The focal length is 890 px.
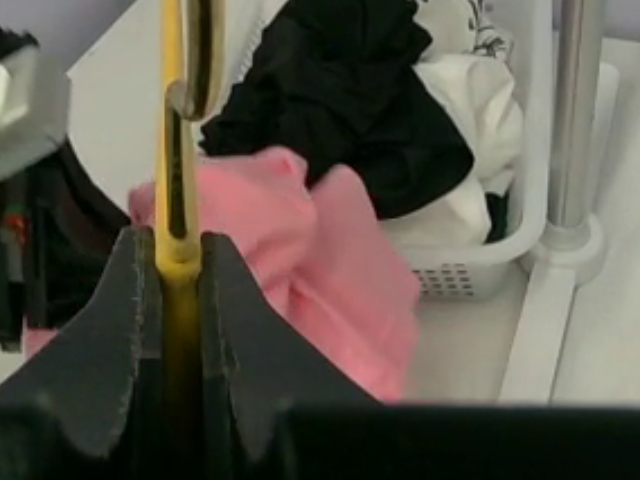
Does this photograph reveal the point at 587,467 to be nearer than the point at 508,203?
Yes

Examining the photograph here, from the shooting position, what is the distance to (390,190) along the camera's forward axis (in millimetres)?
589

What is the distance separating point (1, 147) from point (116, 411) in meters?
0.288

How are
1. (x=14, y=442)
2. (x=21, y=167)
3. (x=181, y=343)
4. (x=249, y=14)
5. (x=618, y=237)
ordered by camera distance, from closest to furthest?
(x=14, y=442) < (x=181, y=343) < (x=21, y=167) < (x=618, y=237) < (x=249, y=14)

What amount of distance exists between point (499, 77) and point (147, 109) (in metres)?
0.395

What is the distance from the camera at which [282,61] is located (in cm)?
62.8

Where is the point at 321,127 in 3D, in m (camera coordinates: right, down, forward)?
(0.000, -0.076, 0.594)

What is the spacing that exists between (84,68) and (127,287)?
91.7cm

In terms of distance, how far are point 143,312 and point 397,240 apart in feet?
1.685

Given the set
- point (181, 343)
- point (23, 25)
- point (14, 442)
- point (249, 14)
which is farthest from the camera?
point (23, 25)

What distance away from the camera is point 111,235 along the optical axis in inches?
17.00

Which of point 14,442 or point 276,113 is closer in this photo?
point 14,442

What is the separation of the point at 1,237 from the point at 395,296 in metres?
0.222

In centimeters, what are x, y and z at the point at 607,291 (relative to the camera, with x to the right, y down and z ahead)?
(19.9, 3.4, 66.1)

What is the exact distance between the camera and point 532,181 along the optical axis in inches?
23.66

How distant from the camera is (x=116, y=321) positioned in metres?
0.101

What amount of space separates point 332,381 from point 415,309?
59.7cm

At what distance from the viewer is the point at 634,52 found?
79.8 centimetres

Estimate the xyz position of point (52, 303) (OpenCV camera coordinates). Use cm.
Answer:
(-12.9, 3.1, 42.0)

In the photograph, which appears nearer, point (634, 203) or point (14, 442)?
point (14, 442)

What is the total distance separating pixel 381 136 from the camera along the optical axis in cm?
59.3

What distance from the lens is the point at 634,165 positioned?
72.3 centimetres

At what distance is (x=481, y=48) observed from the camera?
2.316 ft
